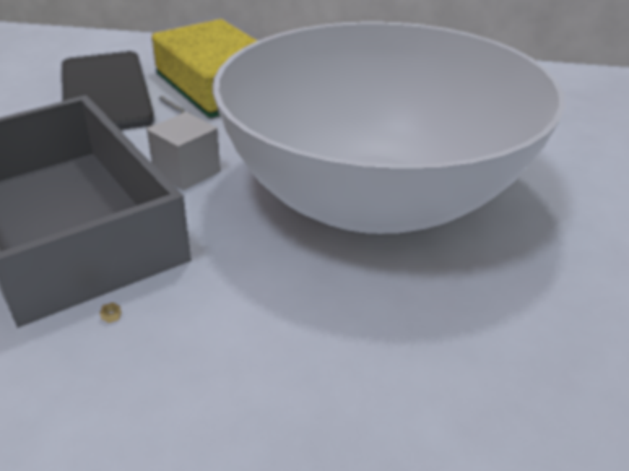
Operator: What's the camera-distance offset of the bowl near (386, 120) beyond the nut near (112, 309)?
A: 23.8 cm
B: 14.0 cm
C: 40.6 cm
D: 69.0 cm
Robot: B
Operator: What's the camera-distance offset of the sponge near (197, 59) beyond the block near (184, 150)?
A: 18.6 cm
B: 9.9 cm
Robot: B
Operator: What's the camera-distance offset of the phone near (111, 86) beyond the spot at (475, 120)?
A: 9.0 cm
B: 15.7 cm
C: 5.1 cm
Robot: A
